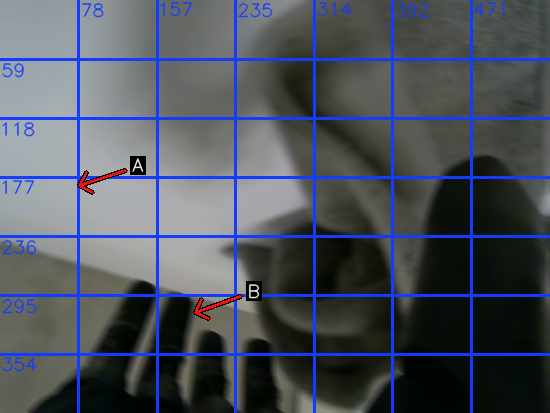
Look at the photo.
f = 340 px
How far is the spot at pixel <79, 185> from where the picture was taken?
Seen from the camera, the spot at pixel <79, 185> lies at a depth of 33.5 centimeters.

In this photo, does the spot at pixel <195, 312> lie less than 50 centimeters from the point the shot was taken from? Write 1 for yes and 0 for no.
0

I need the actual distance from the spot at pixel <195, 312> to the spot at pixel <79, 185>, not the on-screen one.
The spot at pixel <195, 312> and the spot at pixel <79, 185> are 45.4 centimeters apart.

